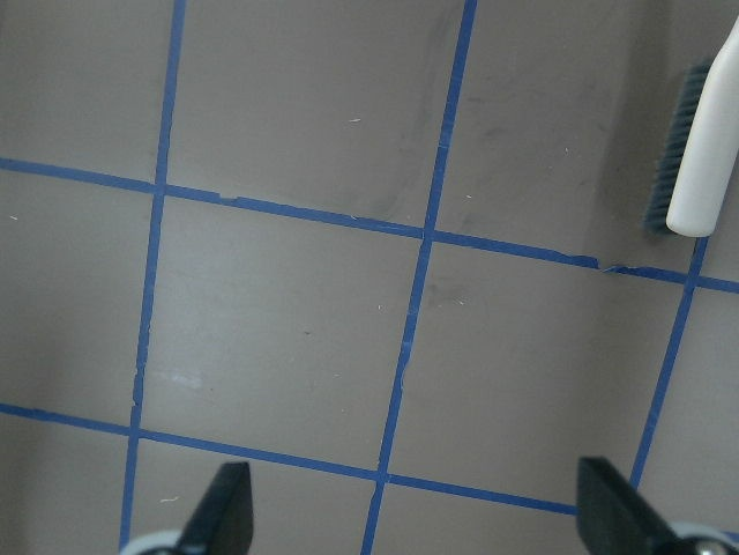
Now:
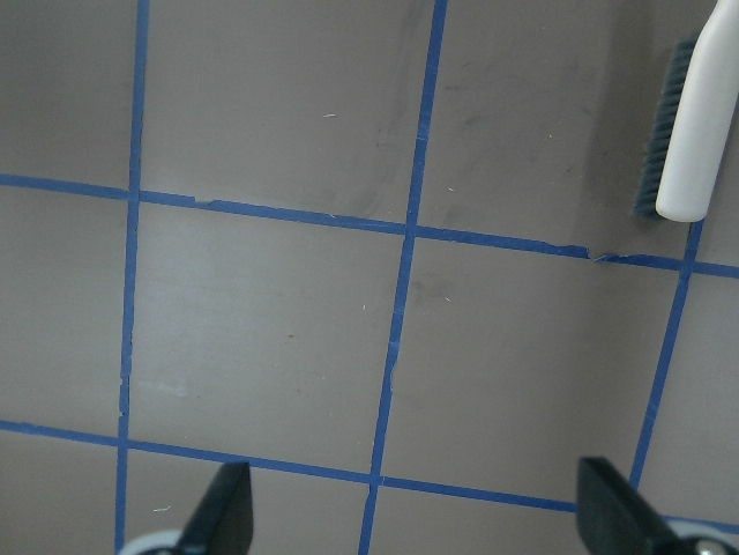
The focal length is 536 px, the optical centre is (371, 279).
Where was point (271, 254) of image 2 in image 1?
[292, 252]
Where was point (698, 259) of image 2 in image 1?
[701, 273]
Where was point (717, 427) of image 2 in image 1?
[714, 436]
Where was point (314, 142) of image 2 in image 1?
[339, 145]
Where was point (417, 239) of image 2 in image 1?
[434, 243]
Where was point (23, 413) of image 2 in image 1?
[36, 399]
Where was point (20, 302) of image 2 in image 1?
[39, 289]
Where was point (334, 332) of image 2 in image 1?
[349, 330]
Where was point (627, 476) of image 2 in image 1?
[627, 478]
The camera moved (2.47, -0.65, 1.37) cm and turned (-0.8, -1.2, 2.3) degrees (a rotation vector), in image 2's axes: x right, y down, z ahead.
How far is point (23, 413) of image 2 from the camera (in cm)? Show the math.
Same point in image 1: (36, 399)
Lens distortion: small
Corrected for the turn = (36, 399) rotated by (0.8, 1.2, -2.3) degrees = (57, 403)
Parallax in x = 57 - 23 = 34 px
Pixels from centre = 57 - 371 = -314 px
Depth = (focal length × move right - pixels from centre × move ahead) / parallax = (536 × 2.47 - (-314) × 1.37) / 34 = (1323.92 - (-430.18)) / 34 = 1754.1 / 34 = 51.6 cm
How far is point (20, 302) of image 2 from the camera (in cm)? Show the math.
Same point in image 1: (39, 289)
Lens distortion: small
Corrected for the turn = (39, 289) rotated by (0.8, 1.2, -2.3) degrees = (55, 294)
Parallax in x = 55 - 20 = 35 px
Pixels from centre = 55 - 371 = -316 px
Depth = (focal length × move right - pixels from centre × move ahead) / parallax = (536 × 2.47 - (-316) × 1.37) / 35 = (1323.92 - (-432.92)) / 35 = 1756.84 / 35 = 50.2 cm
